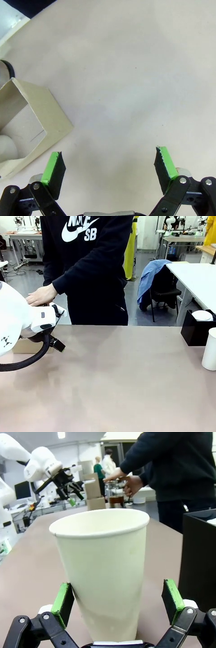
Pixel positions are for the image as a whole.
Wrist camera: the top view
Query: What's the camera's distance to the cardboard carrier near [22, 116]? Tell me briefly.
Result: Around 0.264 meters.
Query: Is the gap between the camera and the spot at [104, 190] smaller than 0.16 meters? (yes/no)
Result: No
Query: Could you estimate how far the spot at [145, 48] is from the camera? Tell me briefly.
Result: Its depth is about 0.244 meters.
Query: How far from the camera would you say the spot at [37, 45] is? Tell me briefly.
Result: I'd say 0.274 meters.
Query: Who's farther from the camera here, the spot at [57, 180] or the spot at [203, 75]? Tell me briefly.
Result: That's the spot at [203, 75].
